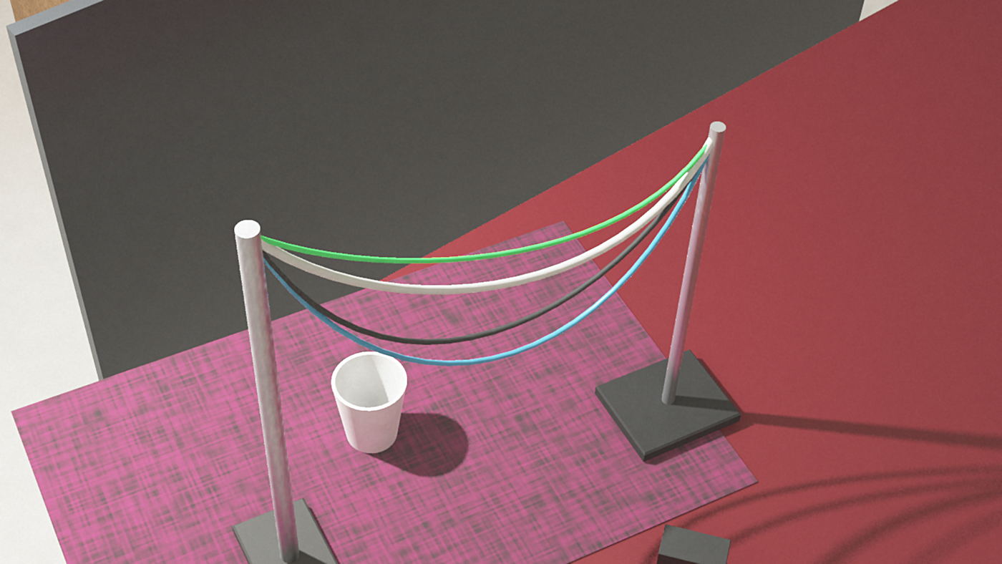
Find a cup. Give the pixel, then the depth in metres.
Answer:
(370,391), 1.533 metres

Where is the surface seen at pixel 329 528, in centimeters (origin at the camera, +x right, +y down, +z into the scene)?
(-16.6, 23.9, 146.1)

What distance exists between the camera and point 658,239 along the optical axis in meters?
1.35

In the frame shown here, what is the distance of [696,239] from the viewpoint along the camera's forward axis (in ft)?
4.53

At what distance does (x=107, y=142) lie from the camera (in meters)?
1.72

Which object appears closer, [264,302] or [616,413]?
[264,302]

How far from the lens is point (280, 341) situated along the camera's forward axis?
1.62 m

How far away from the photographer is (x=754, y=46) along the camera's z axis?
2500 mm

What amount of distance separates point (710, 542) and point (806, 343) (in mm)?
317

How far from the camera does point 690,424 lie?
1.54 metres

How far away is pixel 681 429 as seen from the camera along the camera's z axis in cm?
153.8

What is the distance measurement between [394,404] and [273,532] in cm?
16.7

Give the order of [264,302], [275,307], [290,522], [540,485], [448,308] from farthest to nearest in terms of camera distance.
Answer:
[275,307] → [448,308] → [540,485] → [290,522] → [264,302]

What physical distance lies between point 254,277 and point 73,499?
0.47m

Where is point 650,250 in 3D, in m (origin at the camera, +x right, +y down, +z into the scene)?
(0.135, -0.028, 1.361)

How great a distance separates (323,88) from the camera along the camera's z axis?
1.89 m

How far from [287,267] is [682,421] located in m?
0.72

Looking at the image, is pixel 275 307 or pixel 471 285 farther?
pixel 275 307
